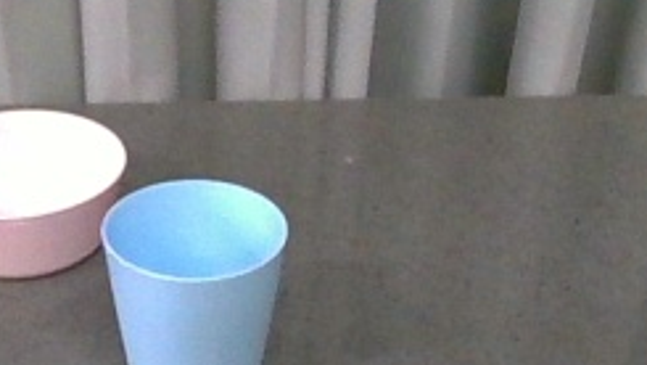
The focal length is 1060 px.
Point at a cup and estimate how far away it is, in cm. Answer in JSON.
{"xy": [194, 249], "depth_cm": 47.4}
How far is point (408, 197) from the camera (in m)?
0.615
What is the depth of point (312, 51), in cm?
71.5
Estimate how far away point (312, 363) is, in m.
0.488
